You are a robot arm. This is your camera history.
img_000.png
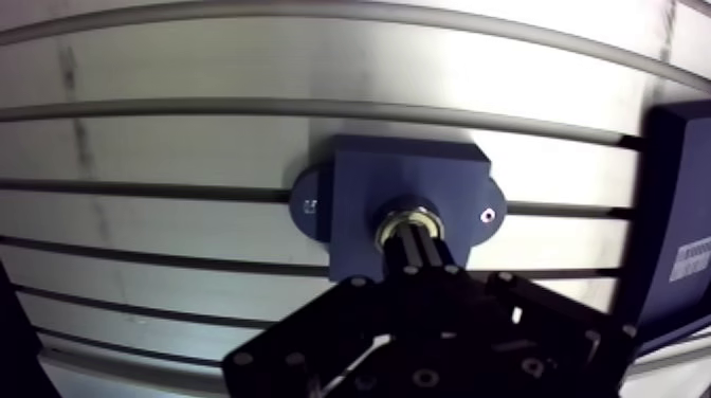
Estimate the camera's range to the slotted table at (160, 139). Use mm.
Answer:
It's about 202mm away.
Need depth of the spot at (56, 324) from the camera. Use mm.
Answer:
278mm, roughly.
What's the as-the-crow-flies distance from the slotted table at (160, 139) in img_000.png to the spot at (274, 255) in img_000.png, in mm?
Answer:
Estimated: 94mm.
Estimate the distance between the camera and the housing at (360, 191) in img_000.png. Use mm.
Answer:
Approximately 190mm.
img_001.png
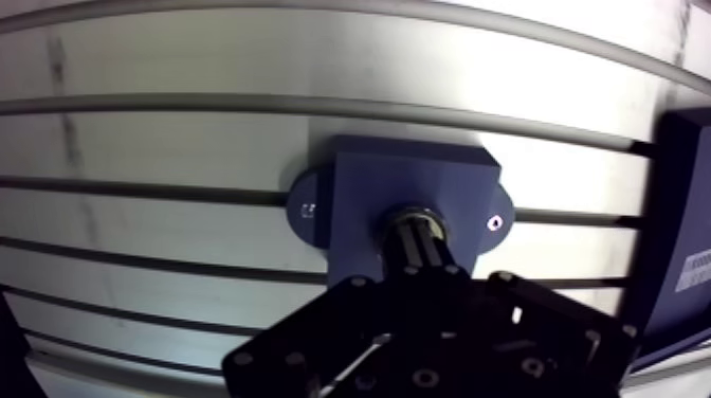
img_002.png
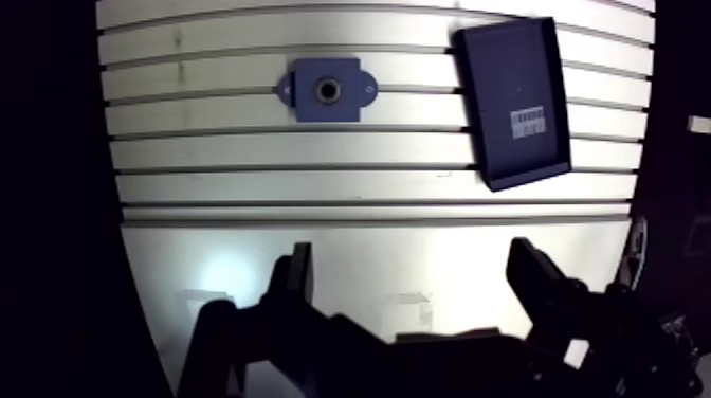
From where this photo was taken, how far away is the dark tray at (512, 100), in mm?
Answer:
It's roughly 475mm from the lens.
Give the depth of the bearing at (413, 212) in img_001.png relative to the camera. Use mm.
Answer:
177mm from the camera.
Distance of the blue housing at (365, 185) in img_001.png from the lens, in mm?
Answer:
176mm or so.
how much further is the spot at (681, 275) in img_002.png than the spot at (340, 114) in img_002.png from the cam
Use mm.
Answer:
My estimate is 1287mm.
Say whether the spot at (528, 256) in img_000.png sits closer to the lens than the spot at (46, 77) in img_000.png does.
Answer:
no
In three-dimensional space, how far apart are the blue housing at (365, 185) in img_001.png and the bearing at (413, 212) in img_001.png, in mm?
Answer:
Approximately 24mm.
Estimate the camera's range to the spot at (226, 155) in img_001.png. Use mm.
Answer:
Roughly 195mm from the viewpoint.
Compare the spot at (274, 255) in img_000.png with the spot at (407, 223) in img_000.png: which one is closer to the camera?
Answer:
Going with the spot at (407, 223) in img_000.png.
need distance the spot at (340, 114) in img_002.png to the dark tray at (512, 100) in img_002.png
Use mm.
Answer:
~223mm
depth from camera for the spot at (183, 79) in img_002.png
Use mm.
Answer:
Depth: 470mm.
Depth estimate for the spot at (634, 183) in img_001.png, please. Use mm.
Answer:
That's 201mm.
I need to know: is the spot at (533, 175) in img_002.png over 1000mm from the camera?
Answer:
no
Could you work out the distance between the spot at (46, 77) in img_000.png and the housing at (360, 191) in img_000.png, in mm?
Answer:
That's roughly 192mm.
